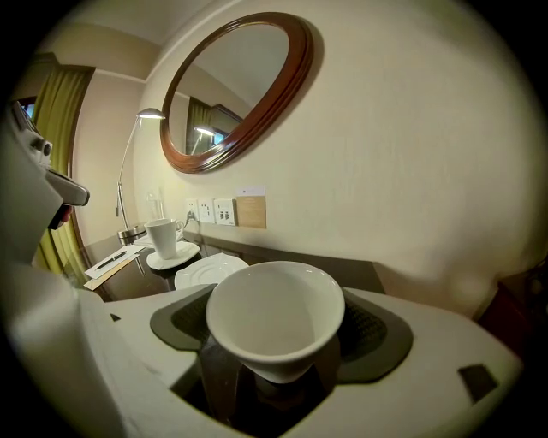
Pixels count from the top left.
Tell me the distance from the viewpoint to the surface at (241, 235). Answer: Maybe 40.6 centimeters.
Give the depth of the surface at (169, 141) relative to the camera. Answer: The depth is 44.8 centimeters.
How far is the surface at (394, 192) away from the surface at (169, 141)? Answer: About 85.0 centimeters apart.
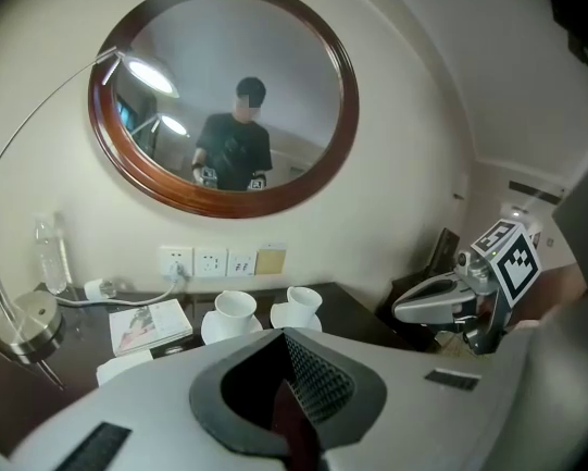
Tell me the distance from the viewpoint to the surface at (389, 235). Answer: Maybe 88.8 centimeters.
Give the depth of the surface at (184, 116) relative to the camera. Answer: The depth is 29.0 centimeters.
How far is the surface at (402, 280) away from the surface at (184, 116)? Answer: About 159.6 centimeters apart.
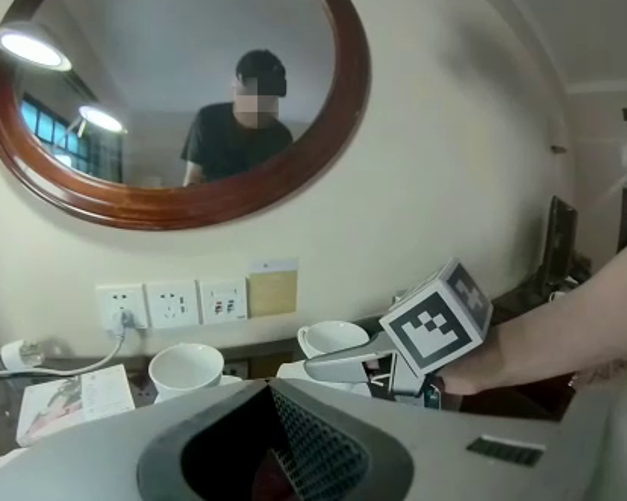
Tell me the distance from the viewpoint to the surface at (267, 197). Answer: Maybe 38.8 centimeters.
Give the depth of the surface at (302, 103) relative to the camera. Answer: The depth is 40.3 centimeters.
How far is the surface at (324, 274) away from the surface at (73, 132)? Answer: About 54.8 centimeters apart.
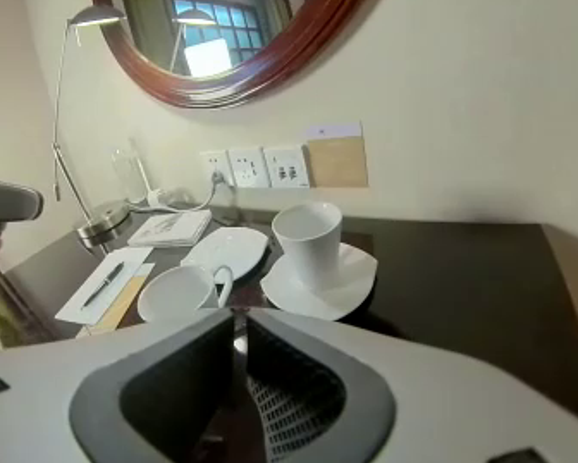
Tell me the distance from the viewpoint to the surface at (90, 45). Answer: Maybe 54.5 centimeters.
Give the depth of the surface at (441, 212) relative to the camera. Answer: The depth is 41.7 centimeters.
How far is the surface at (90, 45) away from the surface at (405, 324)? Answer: About 106.7 centimeters apart.
